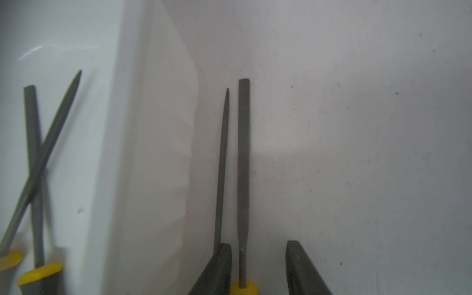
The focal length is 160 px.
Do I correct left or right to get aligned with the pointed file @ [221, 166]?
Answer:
Left
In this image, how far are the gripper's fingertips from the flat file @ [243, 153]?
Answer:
2.1 inches
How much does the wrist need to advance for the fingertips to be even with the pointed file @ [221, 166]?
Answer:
1.2 inches
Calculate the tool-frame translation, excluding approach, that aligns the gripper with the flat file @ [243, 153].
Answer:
Left by 0.2 inches; up by 1.6 inches
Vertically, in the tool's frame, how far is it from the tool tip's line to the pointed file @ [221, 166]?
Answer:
Up by 1.3 inches
